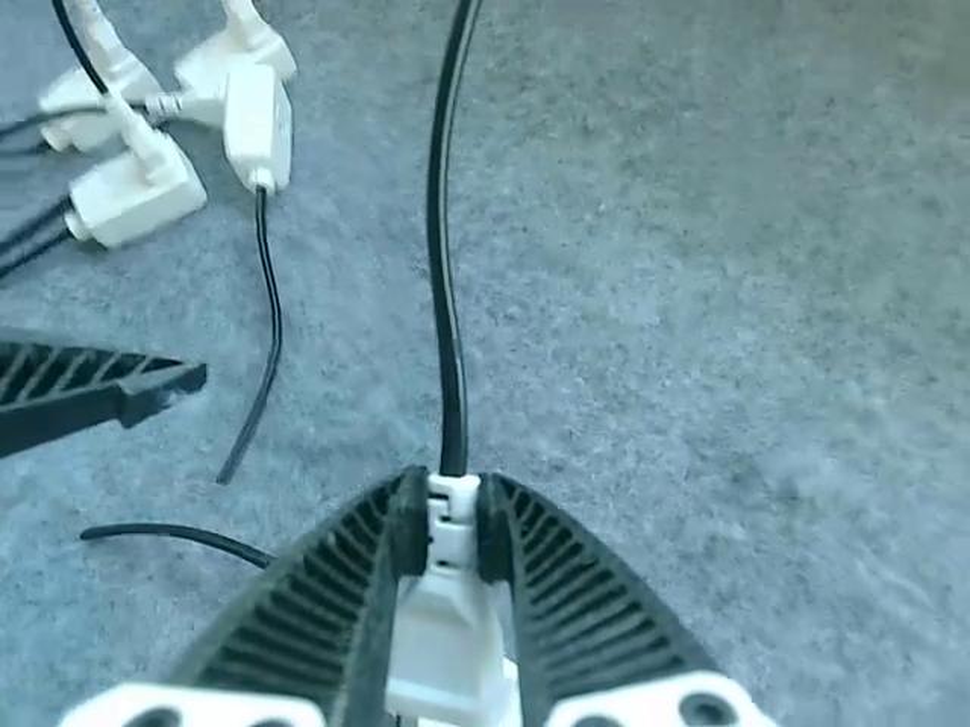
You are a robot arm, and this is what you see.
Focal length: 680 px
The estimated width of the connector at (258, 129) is 1.2 inches.
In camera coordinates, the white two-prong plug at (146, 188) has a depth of 11.1 inches.
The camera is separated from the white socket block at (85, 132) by 12.3 inches.
